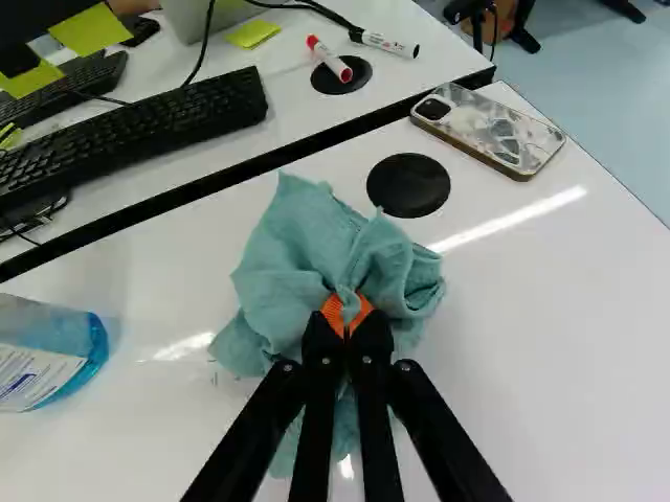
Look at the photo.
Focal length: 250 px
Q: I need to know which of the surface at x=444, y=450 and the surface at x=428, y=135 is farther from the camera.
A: surface at x=428, y=135
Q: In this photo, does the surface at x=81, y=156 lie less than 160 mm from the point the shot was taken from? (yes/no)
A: No.
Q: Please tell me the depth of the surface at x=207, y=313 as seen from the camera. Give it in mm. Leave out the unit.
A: 240
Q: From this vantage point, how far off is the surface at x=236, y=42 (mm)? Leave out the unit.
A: 433
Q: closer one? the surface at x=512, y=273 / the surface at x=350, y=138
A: surface at x=512, y=273
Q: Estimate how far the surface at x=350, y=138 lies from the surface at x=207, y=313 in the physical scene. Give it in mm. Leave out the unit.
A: 271
